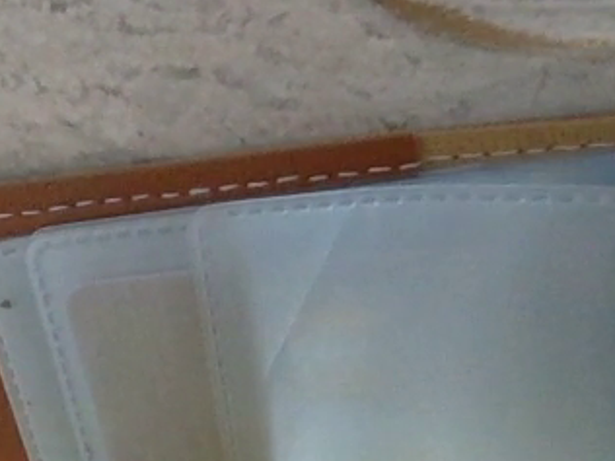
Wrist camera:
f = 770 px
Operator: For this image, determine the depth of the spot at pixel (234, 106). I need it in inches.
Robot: 3.0 in.
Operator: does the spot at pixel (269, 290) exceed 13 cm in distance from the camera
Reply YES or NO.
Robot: NO.
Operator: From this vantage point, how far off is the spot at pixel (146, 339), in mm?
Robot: 83 mm.
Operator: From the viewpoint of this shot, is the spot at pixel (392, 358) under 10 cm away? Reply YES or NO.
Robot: YES.
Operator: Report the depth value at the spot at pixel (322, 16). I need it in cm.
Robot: 7.3 cm.
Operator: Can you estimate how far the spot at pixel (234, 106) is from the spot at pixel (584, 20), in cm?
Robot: 3.3 cm.
